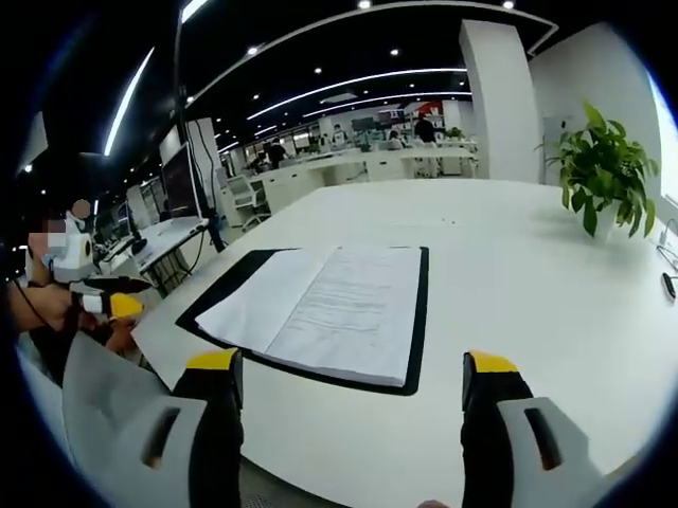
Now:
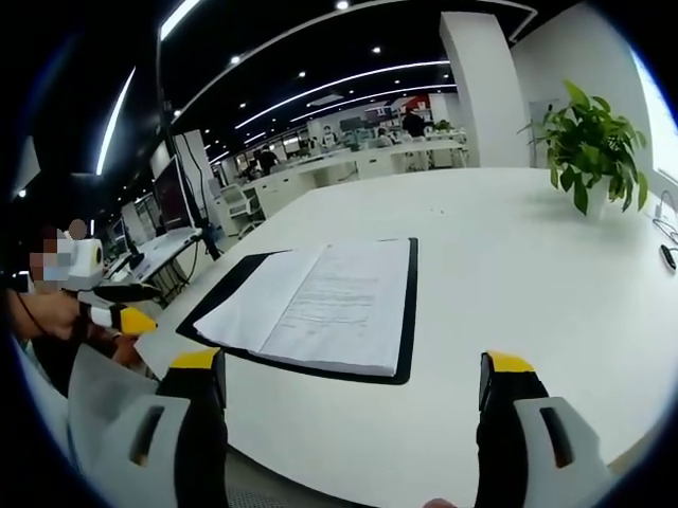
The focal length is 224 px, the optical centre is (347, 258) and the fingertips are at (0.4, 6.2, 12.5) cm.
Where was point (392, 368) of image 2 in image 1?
[401, 379]
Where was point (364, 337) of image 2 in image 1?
[375, 346]
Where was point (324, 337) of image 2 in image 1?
[334, 343]
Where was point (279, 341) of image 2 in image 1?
[286, 343]
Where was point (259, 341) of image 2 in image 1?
[264, 342]
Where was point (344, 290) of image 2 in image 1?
[355, 296]
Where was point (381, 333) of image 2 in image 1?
[391, 343]
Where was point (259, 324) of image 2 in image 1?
[265, 324]
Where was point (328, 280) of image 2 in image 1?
[338, 284]
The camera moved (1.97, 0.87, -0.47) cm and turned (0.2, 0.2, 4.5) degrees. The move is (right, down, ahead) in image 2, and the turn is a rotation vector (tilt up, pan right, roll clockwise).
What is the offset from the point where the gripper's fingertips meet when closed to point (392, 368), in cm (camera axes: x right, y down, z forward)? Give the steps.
In image 1: (401, 379)
Lens distortion: too large to triangulate
Estimated depth ≈ 21.2 cm
Right of the camera ≈ 4.7 cm
Down from the camera ≈ 11.6 cm
From the fingertips = (right, down, depth) - fingertips = (4.7, 11.6, 21.2) - (0.4, 6.2, 12.5) = (4.3, 5.4, 8.7) cm
Between the fingers? no
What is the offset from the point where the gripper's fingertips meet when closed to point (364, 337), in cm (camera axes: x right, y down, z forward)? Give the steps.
In image 1: (375, 346)
Lens distortion: small
Corrected for the turn = (375, 346) rotated by (-0.2, -0.2, -4.5) degrees = (381, 344)
Parallax in x = 381 - 364 = 17 px
Pixels from centre = 381 - 347 = 34 px
Depth = (focal length * move right - pixels from centre * move ahead) / parallax = (224 * 1.97 - 34 * (-0.47)) / 17 = (441.28 - (-15.98)) / 17 = 457.26 / 17 = 26.9 cm
Right of the camera ≈ 2.2 cm
Down from the camera ≈ 9.9 cm
From the fingertips = (right, down, depth) - fingertips = (2.2, 9.9, 26.9) - (0.4, 6.2, 12.5) = (1.8, 3.7, 14.4) cm
Between the fingers? no
